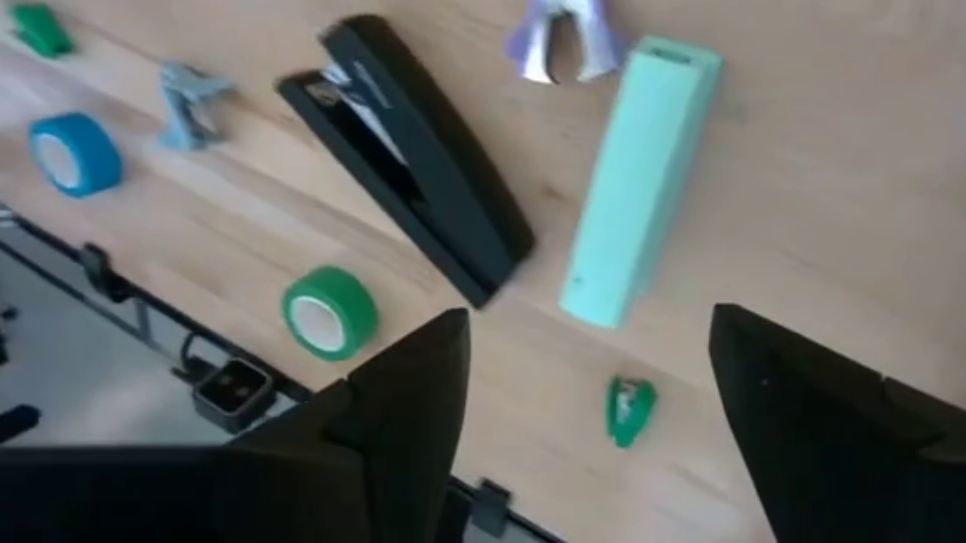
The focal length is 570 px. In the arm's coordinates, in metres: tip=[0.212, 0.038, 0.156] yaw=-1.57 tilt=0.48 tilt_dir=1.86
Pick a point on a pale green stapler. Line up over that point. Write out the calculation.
Pale green stapler: at (669, 79)
Spot straight below the gripper: (733, 112)
Error right in the picture ≈ -0.020 m
Error up in the picture ≈ 0.018 m
Picture right, in the arm's axes = (cos(yaw), sin(yaw)) = (cos(-1.57), sin(-1.57)) = (0.001, -1.000)
Picture up, in the arm's axes = (-sin(yaw), cos(yaw)) = (1.000, 0.001)
Move = error right × picture right + error up × picture up = -0.020 × (0.001, -1.000) + 0.018 × (1.000, 0.001) = (0.018, 0.020) m
Goal = tip + move = (0.212, 0.038) + (0.018, 0.020) = (0.230, 0.058) m
Distance to move = √(0.018² + 0.020²) = 0.027 m
Lined up to begin with (within 0.02 m)? 0.027 ≥ 0.02, so no
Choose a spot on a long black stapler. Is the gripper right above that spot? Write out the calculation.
Long black stapler: at (370, 104)
Spot straight below the gripper: (733, 112)
Error right in the picture ≈ -0.164 m
Error up in the picture ≈ -0.008 m
Picture right, in the arm's axes = (cos(yaw), sin(yaw)) = (cos(-1.57), sin(-1.57)) = (0.001, -1.000)
Picture up, in the arm's axes = (-sin(yaw), cos(yaw)) = (1.000, 0.001)
Move = error right × picture right + error up × picture up = -0.164 × (0.001, -1.000) + (-0.008) × (1.000, 0.001) = (-0.008, 0.164) m
Goal = tip + move = (0.212, 0.038) + (-0.008, 0.164) = (0.204, 0.202) m
Distance to move = √((-0.008)² + 0.164²) = 0.164 m
Lined up (within 0.02 m)? 0.164 ≥ 0.02, so no
